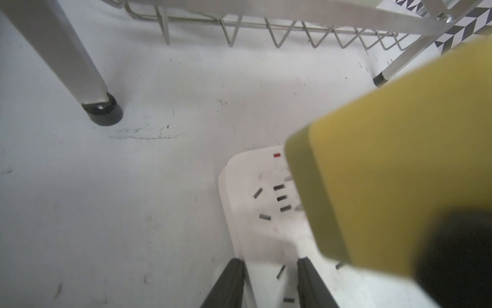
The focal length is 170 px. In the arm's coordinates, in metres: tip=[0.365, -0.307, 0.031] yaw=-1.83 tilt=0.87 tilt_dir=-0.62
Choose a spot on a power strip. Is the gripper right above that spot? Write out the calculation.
Power strip: at (256, 213)
Where the gripper would land: (253, 256)
Offset right in the image ≈ 0.001 m
Offset up in the image ≈ 0.021 m
Image right, in the arm's axes = (cos(yaw), sin(yaw)) = (cos(-1.83), sin(-1.83)) = (-0.256, -0.967)
Image up, in the arm's axes = (-sin(yaw), cos(yaw)) = (0.967, -0.256)
Move = offset right · image right + offset up · image up = 0.001 · (-0.256, -0.967) + 0.021 · (0.967, -0.256) = (0.020, -0.006) m
Target = tip + move = (0.365, -0.307) + (0.020, -0.006) = (0.385, -0.313) m
Distance to move = √(0.020² + (-0.006)²) = 0.021 m
Lined up (within 0.02 m)? 0.021 ≥ 0.02, so no
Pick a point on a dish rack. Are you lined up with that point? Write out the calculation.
Dish rack: at (69, 58)
Where the gripper would land: (253, 256)
Offset right in the image ≈ -0.086 m
Offset up in the image ≈ 0.072 m
Image right, in the arm's axes = (cos(yaw), sin(yaw)) = (cos(-1.83), sin(-1.83)) = (-0.256, -0.967)
Image up, in the arm's axes = (-sin(yaw), cos(yaw)) = (0.967, -0.256)
Move = offset right · image right + offset up · image up = -0.086 · (-0.256, -0.967) + 0.072 · (0.967, -0.256) = (0.092, 0.065) m
Target = tip + move = (0.365, -0.307) + (0.092, 0.065) = (0.457, -0.242) m
Distance to move = √(0.092² + 0.065²) = 0.113 m
Lined up (within 0.02 m)? 0.113 ≥ 0.02, so no
